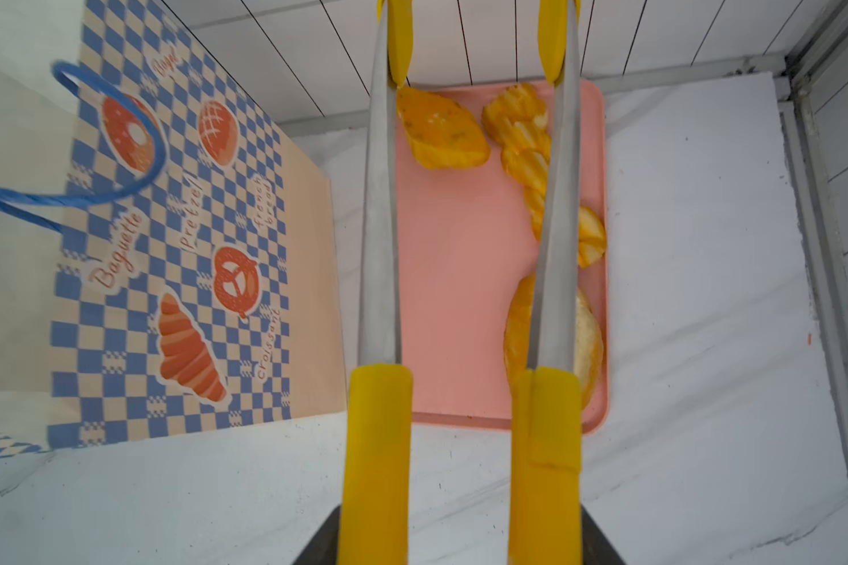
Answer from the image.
Depth reading at the round bun seen at (591, 337)?
About 0.352 metres
Depth reading at the braided loaf seen at (524, 140)?
About 0.431 metres
Depth reading at the pink tray seen at (459, 259)?
About 0.445 metres
Depth reading at the oval roll seen at (441, 131)?
About 0.421 metres
Depth reading at the paper bag seen at (163, 259)?
About 0.254 metres
Can you measure the oval roll seen at (441, 131) to the braided loaf seen at (524, 140)?
About 0.093 metres
Quick check: how far is the pink tray seen at (459, 259) from the round bun seen at (591, 337)?
About 0.172 metres
Would the oval roll seen at (441, 131) go between two walls 0.1 metres apart? Write 1 for yes and 0 for no.
1
